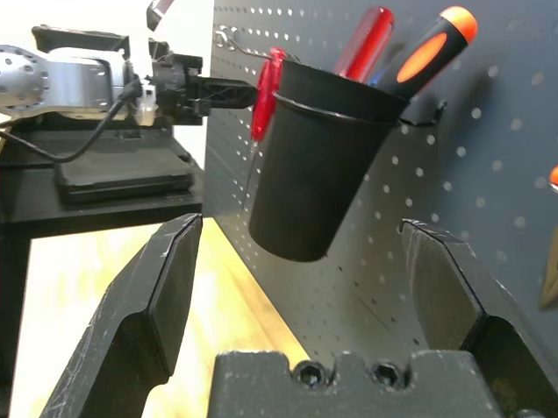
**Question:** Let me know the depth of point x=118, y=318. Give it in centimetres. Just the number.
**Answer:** 7.6

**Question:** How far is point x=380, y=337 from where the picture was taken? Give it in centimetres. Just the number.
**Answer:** 30.6

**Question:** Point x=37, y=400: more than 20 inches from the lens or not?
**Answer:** no

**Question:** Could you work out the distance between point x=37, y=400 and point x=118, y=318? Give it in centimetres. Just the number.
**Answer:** 33.7

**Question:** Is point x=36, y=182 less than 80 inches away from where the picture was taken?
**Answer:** yes

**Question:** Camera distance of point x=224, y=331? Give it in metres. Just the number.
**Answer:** 0.424

